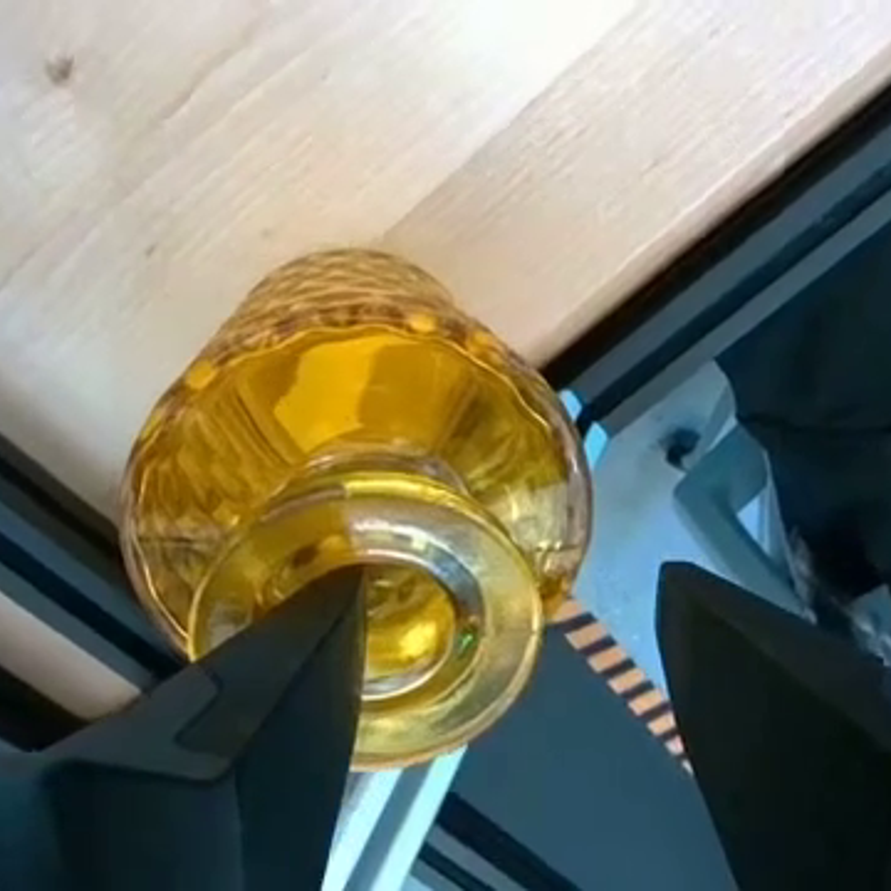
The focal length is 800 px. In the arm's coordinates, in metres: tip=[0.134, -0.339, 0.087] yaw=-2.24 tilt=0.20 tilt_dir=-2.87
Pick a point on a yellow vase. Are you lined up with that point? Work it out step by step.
Yellow vase: at (360, 436)
Spot straight below the gripper: (509, 593)
Offset right in the picture ≈ -0.018 m
Offset up in the picture ≈ 0.016 m
Picture right, in the arm's axes = (cos(yaw), sin(yaw)) = (cos(-2.24), sin(-2.24)) = (-0.620, -0.784)
Picture up, in the arm's axes = (-sin(yaw), cos(yaw)) = (0.784, -0.620)
Move = offset right × picture right + offset up × picture up = -0.018 × (-0.620, -0.784) + 0.016 × (0.784, -0.620) = (0.024, 0.004) m
Goal = tip + move = (0.134, -0.339) + (0.024, 0.004) = (0.158, -0.335) m
Distance to move = √(0.024² + 0.004²) = 0.024 m
Lined up (within 0.02 m)? 0.024 ≥ 0.02, so no
